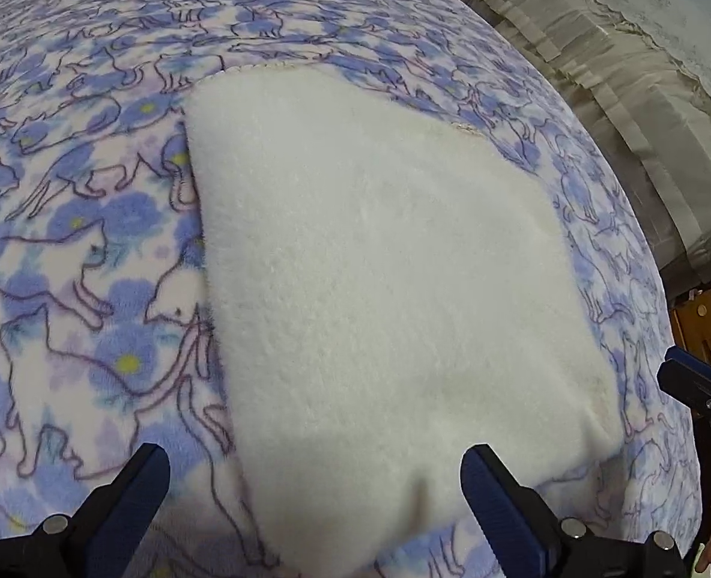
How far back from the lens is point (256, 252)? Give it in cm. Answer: 16.3
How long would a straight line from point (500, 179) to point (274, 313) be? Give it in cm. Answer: 22.9
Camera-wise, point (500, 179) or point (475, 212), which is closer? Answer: point (475, 212)
